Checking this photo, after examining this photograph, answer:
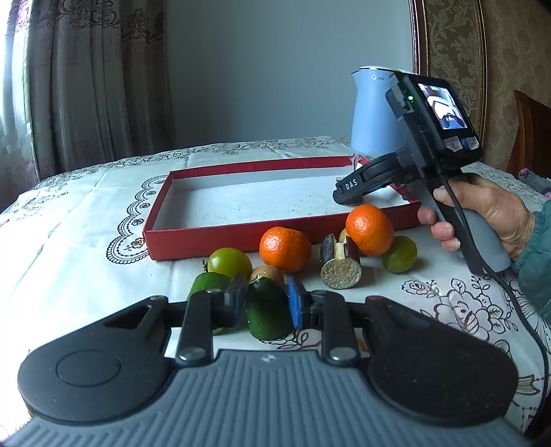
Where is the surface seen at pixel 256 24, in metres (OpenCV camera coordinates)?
(-0.066, -0.945, 0.985)

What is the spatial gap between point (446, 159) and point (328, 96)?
1108 mm

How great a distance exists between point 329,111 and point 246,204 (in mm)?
1012

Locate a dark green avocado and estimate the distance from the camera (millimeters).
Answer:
(268, 314), 137 millimeters

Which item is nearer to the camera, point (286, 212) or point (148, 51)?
point (286, 212)

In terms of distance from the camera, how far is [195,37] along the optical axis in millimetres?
1037

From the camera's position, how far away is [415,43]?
0.761 meters

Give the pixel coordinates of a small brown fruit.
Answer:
(268,273)

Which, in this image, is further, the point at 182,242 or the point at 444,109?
the point at 182,242

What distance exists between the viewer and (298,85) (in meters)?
1.109

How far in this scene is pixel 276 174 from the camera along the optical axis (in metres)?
0.405

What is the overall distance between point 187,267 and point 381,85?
22.50 inches

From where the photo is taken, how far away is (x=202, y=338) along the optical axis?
69 millimetres

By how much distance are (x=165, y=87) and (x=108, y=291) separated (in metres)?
1.290

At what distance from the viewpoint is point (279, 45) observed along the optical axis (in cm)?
102.6

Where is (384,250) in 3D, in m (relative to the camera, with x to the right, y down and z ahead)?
(0.094, 0.026, 0.195)

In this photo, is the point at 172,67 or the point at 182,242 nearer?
the point at 182,242

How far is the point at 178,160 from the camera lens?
543 mm

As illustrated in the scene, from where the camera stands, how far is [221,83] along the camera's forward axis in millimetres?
1143
